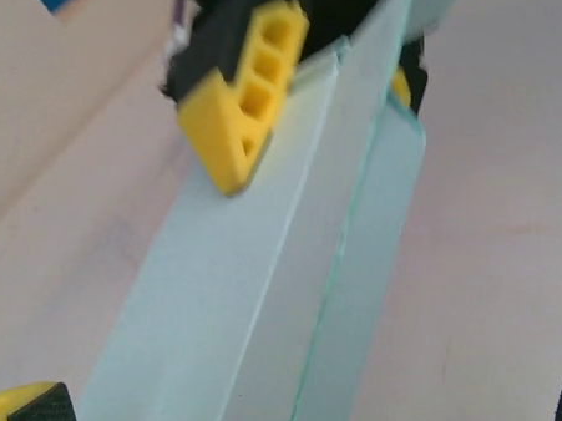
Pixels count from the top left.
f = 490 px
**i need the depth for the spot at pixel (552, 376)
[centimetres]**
Its depth is about 22.0 centimetres.

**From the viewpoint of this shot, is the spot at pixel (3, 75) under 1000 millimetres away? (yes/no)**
yes

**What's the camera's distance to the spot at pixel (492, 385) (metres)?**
Somewhere near 0.229 metres.

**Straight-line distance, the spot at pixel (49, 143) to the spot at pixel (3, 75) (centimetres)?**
Around 9.6 centimetres.

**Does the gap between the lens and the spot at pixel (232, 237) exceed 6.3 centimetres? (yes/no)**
yes

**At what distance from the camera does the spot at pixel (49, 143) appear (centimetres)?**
The spot at pixel (49, 143) sits about 66.1 centimetres away.

